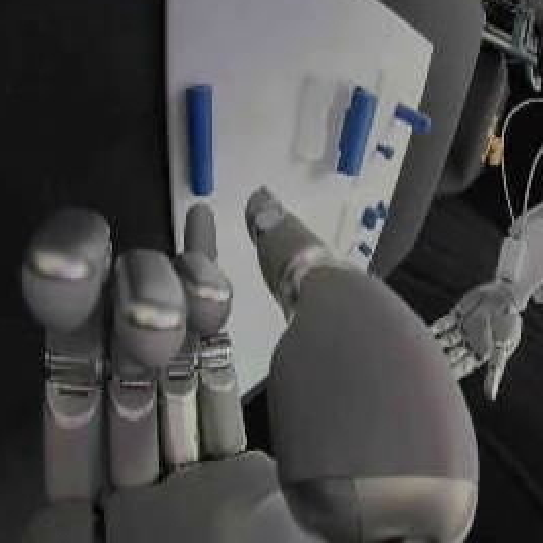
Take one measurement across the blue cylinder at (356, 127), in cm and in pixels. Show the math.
True span ≈ 5.9 cm
Edges: (346, 172), (365, 90)
Apparent span = √((365 − 346)² + (172 − 90)²) = 84 px
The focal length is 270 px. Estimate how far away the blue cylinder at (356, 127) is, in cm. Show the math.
Distance from the camera = focal length × true span / apparent span = 270 × 5.9 / 84 = 19.0 cm
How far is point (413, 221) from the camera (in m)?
0.60
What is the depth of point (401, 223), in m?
0.53
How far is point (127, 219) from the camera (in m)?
0.15
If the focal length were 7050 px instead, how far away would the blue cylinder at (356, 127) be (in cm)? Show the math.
Distance from the camera = focal length × true span / apparent span = 7050 × 5.9 / 84 = 495.2 cm
